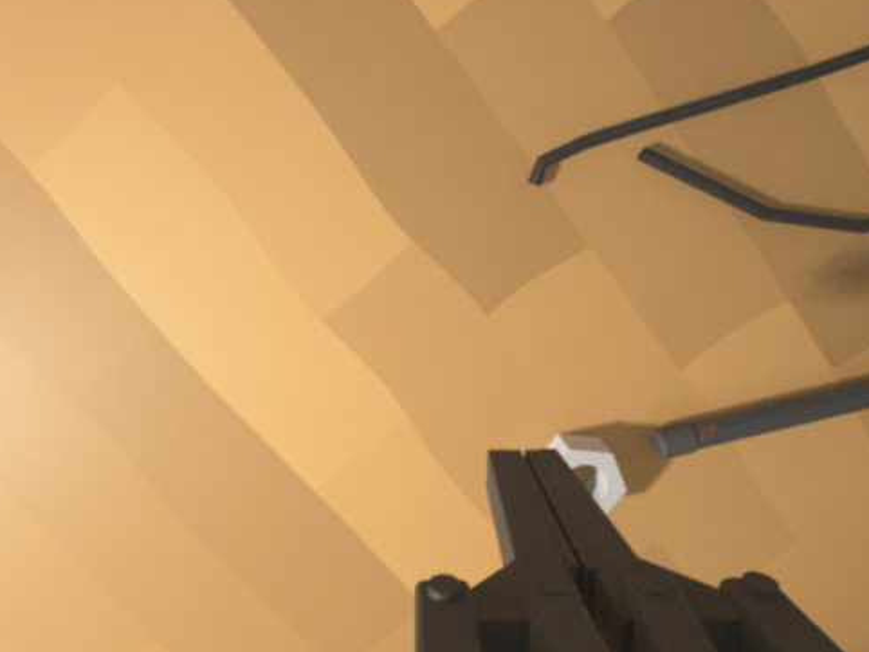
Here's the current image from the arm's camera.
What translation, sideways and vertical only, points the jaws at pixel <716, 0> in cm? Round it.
right by 7, up by 12
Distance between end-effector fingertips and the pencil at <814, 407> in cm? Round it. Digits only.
13
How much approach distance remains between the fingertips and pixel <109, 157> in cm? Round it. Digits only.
7
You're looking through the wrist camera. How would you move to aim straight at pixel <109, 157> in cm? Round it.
left by 12, up by 7
